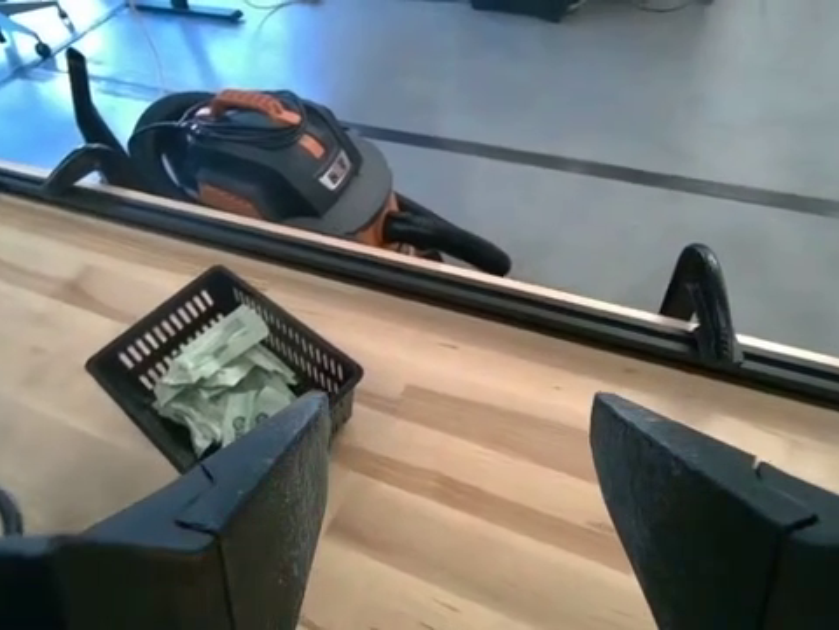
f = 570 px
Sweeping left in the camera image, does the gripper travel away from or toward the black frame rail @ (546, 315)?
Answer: away from
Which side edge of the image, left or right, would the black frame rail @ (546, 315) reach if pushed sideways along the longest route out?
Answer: left
